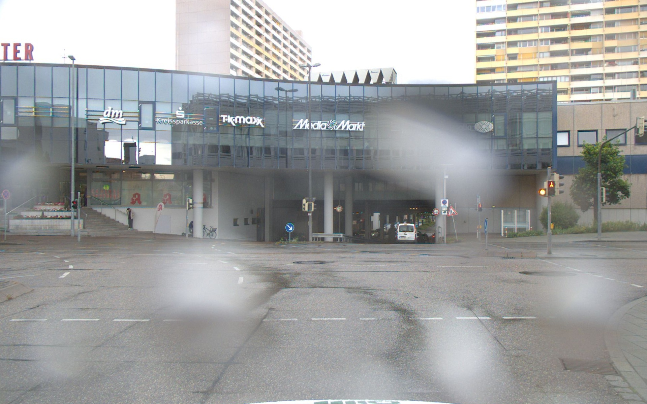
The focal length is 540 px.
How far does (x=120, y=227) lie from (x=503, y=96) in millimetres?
33352

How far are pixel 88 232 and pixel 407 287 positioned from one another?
3540 centimetres

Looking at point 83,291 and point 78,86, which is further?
point 78,86

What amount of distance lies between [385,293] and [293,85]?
36.3m

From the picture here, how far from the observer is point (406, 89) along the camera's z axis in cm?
4624

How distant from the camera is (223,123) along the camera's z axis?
43020 millimetres

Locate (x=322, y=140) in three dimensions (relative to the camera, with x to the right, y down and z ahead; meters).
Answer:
(-0.54, -4.63, 45.36)

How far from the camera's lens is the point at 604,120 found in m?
50.4

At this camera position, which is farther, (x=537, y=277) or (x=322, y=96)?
(x=322, y=96)

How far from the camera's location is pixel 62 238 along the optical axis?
38.6 meters

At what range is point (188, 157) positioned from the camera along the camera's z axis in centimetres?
4185

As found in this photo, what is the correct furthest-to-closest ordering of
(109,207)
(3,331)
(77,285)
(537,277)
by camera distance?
(109,207) → (537,277) → (77,285) → (3,331)

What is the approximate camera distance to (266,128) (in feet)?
146

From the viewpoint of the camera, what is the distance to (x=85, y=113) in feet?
132

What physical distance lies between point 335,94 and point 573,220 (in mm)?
21856

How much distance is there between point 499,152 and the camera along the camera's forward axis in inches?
1797

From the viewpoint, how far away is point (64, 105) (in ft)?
131

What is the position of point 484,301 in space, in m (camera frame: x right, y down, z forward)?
(2.69, 1.69, 9.37)

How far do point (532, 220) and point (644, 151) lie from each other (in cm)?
1133

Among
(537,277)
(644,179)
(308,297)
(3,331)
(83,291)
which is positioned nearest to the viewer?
(3,331)

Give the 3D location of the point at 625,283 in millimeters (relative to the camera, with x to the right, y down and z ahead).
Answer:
(6328, 1726, 11609)

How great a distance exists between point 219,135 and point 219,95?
3028 millimetres

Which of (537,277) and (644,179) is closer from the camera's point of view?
(537,277)
